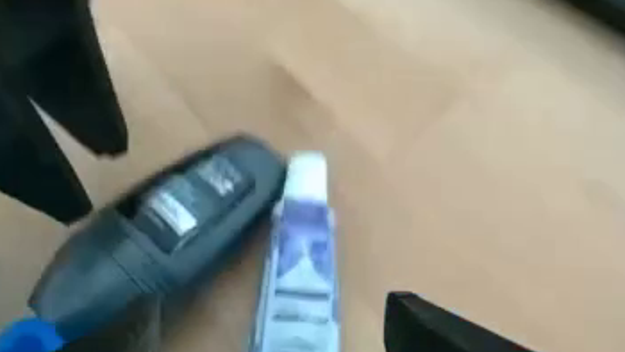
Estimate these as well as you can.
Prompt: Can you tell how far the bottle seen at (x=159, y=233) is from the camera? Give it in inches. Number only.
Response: 7.5

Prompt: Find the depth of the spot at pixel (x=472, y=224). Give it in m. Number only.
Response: 0.230

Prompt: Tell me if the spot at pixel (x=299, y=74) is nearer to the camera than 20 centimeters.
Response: nope

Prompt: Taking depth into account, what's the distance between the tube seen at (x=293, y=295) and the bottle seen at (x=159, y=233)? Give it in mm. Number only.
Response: 52

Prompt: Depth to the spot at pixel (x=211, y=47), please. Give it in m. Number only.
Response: 0.287

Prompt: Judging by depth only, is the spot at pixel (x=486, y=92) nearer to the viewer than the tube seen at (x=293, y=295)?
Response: nope

